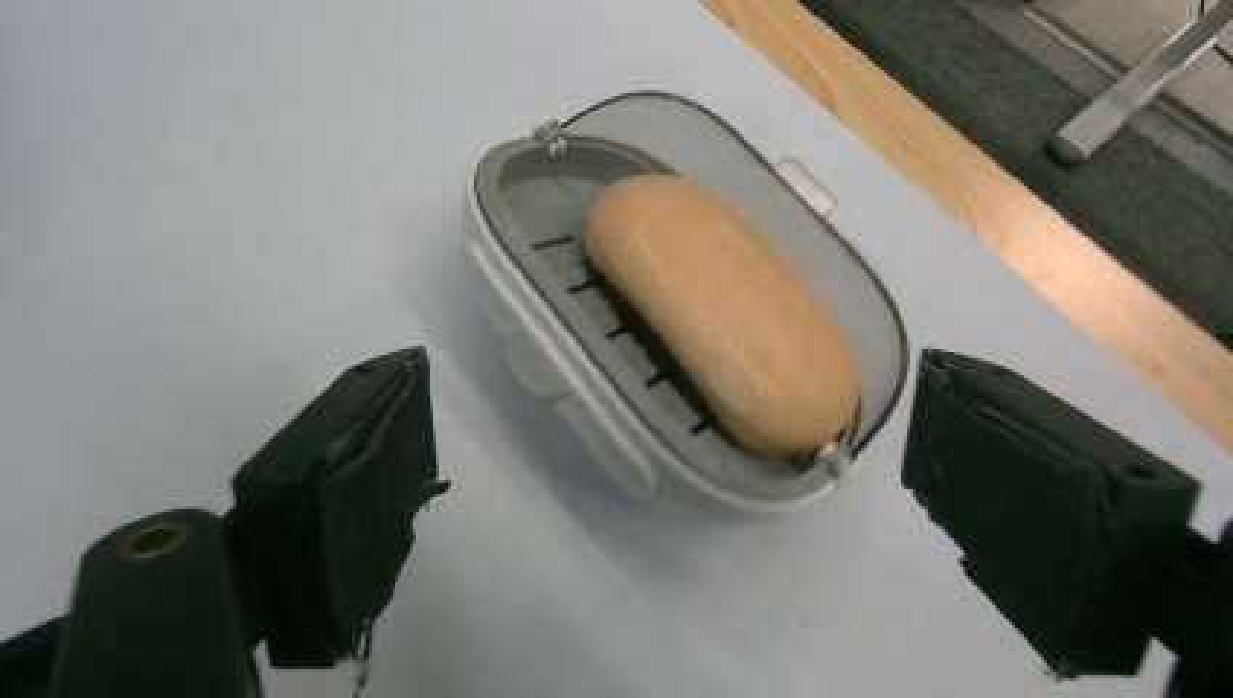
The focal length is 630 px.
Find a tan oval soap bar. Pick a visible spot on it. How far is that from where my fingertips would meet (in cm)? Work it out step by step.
Where the fingertips would meet: pixel (665, 385), depth ≈ 11.2 cm
Tan oval soap bar: pixel (742, 321), depth ≈ 15.4 cm
Ahead = object depth - fingertip depth = 15.4 - 11.2 = 4.2 cm
Right of the fingertips ≈ 2.2 cm
Down from the fingertips ≈ -1.3 cm
Distance = √(ahead² + right² + down²) = √(4.2² + 2.2² + (-1.3)²) = 4.9 cm
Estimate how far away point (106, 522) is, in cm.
17.7
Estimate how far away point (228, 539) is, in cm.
6.3
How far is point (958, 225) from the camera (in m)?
0.240
